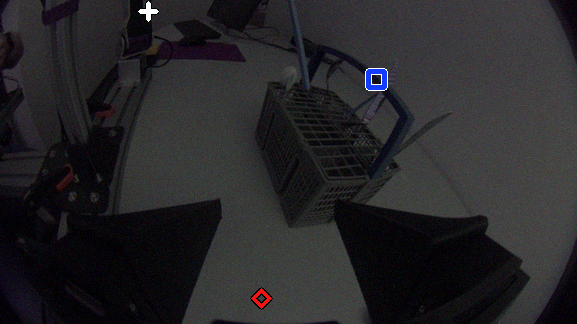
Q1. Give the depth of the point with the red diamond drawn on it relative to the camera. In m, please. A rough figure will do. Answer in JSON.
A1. {"estimate_m": 0.20}

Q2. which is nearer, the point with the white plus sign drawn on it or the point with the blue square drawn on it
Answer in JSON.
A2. {"estimate": "point with the blue square drawn on it"}

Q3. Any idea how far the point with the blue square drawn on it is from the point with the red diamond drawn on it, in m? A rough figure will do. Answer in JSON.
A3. {"estimate_m": 0.29}

